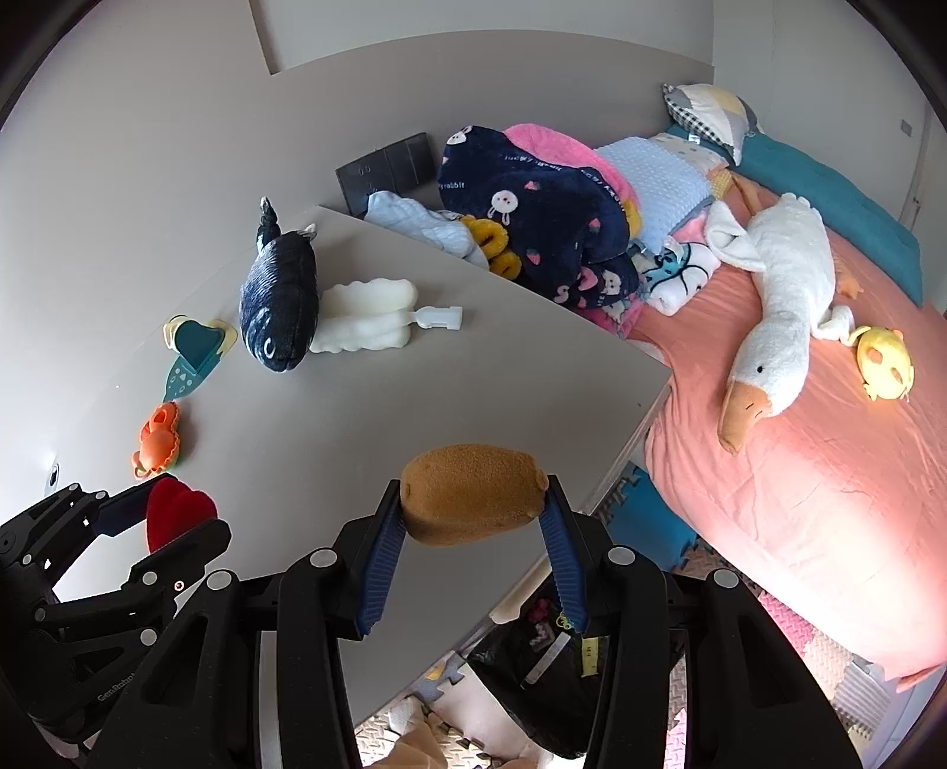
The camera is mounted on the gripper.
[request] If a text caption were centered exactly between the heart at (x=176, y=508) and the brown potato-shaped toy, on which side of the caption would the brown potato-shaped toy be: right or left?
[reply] Right
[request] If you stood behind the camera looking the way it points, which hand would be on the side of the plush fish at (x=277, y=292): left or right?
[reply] Left
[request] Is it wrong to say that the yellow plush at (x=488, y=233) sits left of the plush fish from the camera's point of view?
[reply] Yes
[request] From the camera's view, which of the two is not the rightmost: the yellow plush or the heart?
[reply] The heart
